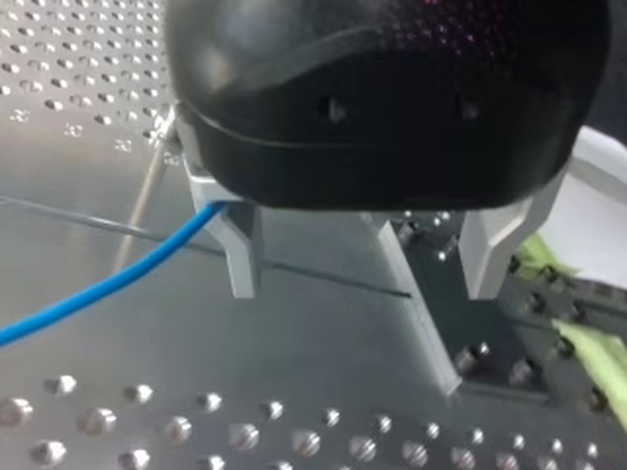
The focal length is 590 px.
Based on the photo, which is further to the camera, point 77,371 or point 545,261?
point 545,261

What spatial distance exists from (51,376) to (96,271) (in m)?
0.044

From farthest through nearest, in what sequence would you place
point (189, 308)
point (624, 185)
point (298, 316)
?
point (624, 185) → point (298, 316) → point (189, 308)

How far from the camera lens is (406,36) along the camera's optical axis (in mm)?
71

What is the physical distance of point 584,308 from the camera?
340 mm

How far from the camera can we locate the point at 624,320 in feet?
1.184

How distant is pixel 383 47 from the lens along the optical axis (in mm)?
71

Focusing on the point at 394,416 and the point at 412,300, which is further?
the point at 412,300

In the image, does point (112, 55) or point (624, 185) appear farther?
point (624, 185)

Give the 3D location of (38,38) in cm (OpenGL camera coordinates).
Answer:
(-13.1, 9.4, -29.0)

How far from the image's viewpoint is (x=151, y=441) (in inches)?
6.03

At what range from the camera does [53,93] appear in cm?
26.0

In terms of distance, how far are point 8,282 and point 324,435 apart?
0.103 meters

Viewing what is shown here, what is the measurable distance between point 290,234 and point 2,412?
5.49 inches

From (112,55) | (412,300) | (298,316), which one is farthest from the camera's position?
(112,55)

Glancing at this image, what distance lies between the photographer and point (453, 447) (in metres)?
0.200

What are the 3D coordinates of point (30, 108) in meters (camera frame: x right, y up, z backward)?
(-0.114, 0.051, -0.243)

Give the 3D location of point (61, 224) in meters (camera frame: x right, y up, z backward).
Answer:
(-0.084, 0.004, -0.201)

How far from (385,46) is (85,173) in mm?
183

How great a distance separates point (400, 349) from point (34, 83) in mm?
191

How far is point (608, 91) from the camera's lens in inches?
31.50

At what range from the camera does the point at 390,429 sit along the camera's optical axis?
0.634 ft

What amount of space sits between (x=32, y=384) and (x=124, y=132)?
0.450 ft
